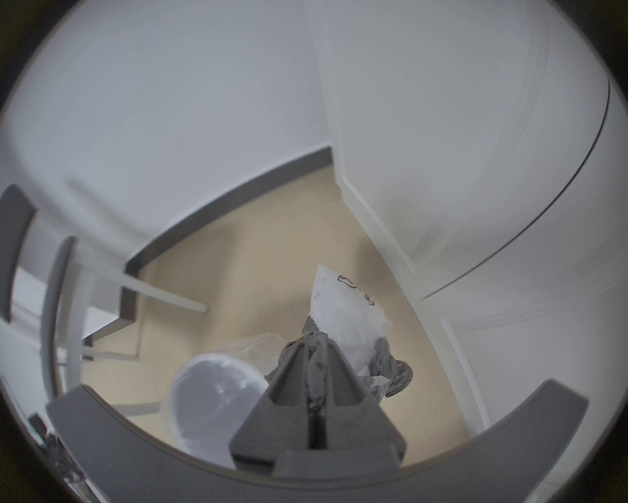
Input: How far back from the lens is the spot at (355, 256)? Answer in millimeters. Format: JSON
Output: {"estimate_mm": 482}
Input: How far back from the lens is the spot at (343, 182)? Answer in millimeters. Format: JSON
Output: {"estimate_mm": 438}
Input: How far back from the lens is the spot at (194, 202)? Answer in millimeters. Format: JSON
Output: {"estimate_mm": 556}
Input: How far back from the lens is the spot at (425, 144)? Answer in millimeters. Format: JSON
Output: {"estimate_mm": 141}
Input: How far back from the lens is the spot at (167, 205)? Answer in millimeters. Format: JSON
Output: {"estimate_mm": 506}
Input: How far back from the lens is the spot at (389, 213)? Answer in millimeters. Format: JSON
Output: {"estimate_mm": 292}
